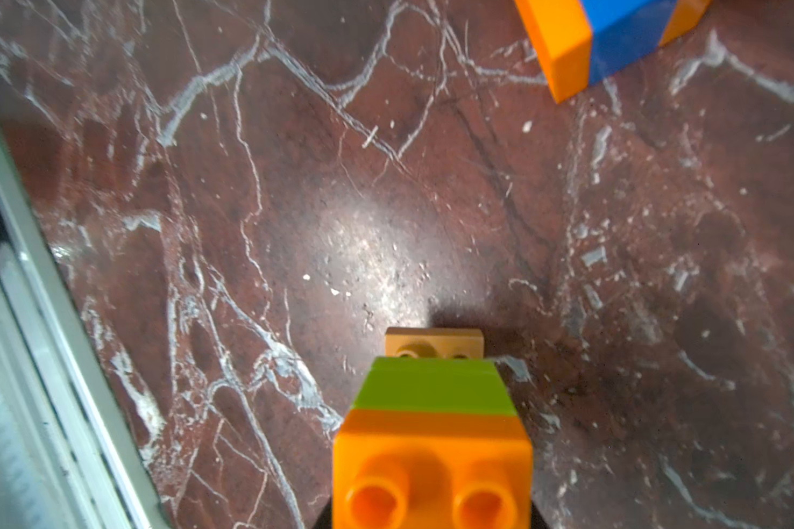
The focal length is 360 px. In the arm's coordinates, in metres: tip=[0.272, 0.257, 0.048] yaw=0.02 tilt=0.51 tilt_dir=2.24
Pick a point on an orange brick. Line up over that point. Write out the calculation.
Orange brick: at (433, 476)
Where the gripper would land: (465, 415)
Offset right in the image ≈ 0.012 m (measured parallel to the ground, though from here the point appears left of the landing spot)
Offset up in the image ≈ 0.023 m (measured parallel to the ground, though from here the point appears below the landing spot)
Image right, in the arm's axes = (cos(yaw), sin(yaw)) = (cos(0.02), sin(0.02)) = (1.000, 0.020)
Image up, in the arm's axes = (-sin(yaw), cos(yaw)) = (-0.020, 1.000)
Move = offset right × image right + offset up × image up = 0.012 × (1.000, 0.020) + 0.023 × (-0.020, 1.000) = (0.012, 0.023) m
New position = tip + move = (0.272, 0.257) + (0.012, 0.023) = (0.284, 0.280) m
Distance to move = √(0.012² + 0.023²) = 0.026 m
Lined up before moving (within 0.02 m)? 0.026 ≥ 0.02, so no
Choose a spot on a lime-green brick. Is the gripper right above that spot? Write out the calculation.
Lime-green brick: at (426, 375)
Where the gripper would land: (465, 415)
Offset right in the image ≈ 0.003 m
Offset up in the image ≈ 0.030 m
Image right, in the arm's axes = (cos(yaw), sin(yaw)) = (cos(0.02), sin(0.02)) = (1.000, 0.020)
Image up, in the arm's axes = (-sin(yaw), cos(yaw)) = (-0.020, 1.000)
Move = offset right × image right + offset up × image up = 0.003 × (1.000, 0.020) + 0.030 × (-0.020, 1.000) = (0.002, 0.030) m
New position = tip + move = (0.272, 0.257) + (0.002, 0.030) = (0.274, 0.287) m
Distance to move = √(0.002² + 0.030²) = 0.030 m
Lined up (within 0.02 m)? 0.030 ≥ 0.02, so no
